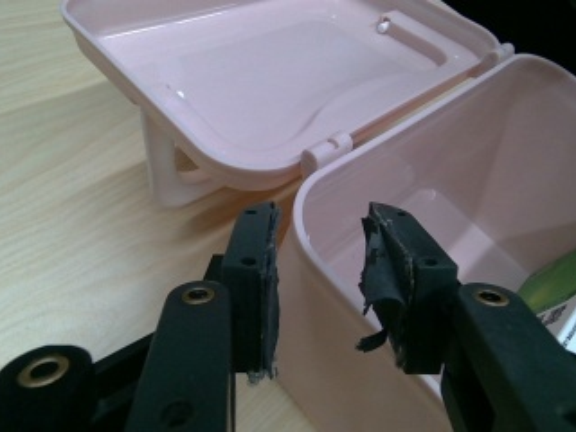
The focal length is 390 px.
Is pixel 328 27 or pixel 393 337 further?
pixel 328 27

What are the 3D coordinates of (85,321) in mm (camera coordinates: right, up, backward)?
(-110, -57, -210)

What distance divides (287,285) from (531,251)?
23.4 centimetres

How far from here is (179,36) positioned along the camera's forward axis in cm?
22.3

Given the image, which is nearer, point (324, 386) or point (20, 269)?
point (324, 386)

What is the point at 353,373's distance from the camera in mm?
140

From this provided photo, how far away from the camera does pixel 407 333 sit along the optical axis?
3.12 inches

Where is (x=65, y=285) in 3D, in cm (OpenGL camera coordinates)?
(-12.4, -3.9, -21.7)

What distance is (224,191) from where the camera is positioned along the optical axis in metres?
0.278

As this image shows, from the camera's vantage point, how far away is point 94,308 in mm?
214

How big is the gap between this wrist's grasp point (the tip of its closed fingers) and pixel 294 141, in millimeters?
69

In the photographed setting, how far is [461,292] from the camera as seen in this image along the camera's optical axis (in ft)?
0.236

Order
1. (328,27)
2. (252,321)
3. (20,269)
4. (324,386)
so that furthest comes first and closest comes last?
(328,27)
(20,269)
(324,386)
(252,321)

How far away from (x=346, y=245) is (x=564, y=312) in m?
0.128

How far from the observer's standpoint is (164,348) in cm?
5.9

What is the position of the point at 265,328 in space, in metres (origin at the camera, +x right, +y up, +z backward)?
(-0.005, -0.023, -0.079)

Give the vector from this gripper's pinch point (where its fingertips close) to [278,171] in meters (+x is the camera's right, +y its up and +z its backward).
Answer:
(-0.014, 0.023, -0.034)

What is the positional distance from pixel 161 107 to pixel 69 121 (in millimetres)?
165

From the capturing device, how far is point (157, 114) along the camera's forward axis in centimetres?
15.9

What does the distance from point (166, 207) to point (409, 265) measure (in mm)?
209

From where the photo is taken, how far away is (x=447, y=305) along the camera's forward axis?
76 mm

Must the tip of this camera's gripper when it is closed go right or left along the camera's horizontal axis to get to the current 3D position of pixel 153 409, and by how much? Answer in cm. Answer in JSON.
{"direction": "left", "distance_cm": 2.8}

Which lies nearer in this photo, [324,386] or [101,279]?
[324,386]

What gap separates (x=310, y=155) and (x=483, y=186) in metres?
0.208

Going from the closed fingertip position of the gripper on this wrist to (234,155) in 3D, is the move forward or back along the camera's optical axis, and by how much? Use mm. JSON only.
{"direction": "forward", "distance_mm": 33}

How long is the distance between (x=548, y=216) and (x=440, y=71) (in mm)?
130

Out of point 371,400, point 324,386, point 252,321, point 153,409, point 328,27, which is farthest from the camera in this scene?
point 328,27
